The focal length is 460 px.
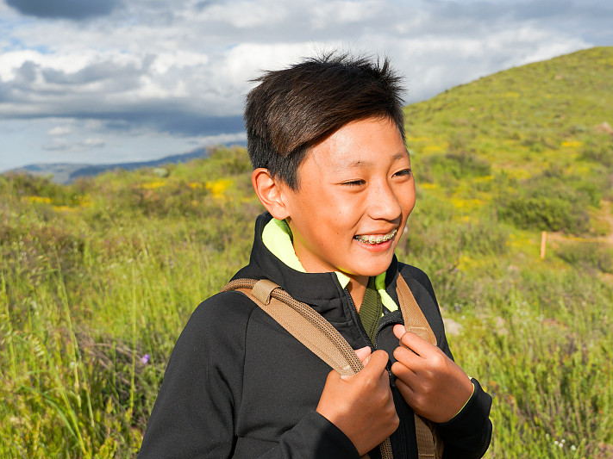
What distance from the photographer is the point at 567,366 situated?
3221mm

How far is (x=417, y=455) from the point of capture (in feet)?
3.62

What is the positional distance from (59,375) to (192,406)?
1576 millimetres

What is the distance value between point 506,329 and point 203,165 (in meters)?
14.9

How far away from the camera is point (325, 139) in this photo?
1.08 m

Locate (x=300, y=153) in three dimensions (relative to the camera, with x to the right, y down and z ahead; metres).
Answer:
(-0.01, -0.18, 1.12)

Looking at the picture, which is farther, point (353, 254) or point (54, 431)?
point (54, 431)

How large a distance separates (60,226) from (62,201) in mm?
6959

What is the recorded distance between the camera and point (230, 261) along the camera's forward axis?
5768 millimetres

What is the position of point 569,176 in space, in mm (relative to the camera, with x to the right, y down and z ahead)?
(10321, -2067, 17937)

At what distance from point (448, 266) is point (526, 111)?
109ft

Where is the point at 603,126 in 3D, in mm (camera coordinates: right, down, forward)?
(18666, -6496, 28633)

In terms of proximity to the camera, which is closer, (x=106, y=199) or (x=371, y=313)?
(x=371, y=313)

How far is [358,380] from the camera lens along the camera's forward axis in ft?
2.96

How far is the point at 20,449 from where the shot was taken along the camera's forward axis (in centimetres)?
180

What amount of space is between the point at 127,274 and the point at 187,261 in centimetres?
64

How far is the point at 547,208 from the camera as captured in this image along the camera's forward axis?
43.3ft

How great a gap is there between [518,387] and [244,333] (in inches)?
102

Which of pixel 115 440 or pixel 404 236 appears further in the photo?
pixel 404 236

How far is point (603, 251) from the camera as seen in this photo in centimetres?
1072

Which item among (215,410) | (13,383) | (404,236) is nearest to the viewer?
(215,410)

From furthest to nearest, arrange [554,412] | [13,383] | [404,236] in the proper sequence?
[404,236], [554,412], [13,383]

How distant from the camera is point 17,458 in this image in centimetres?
193
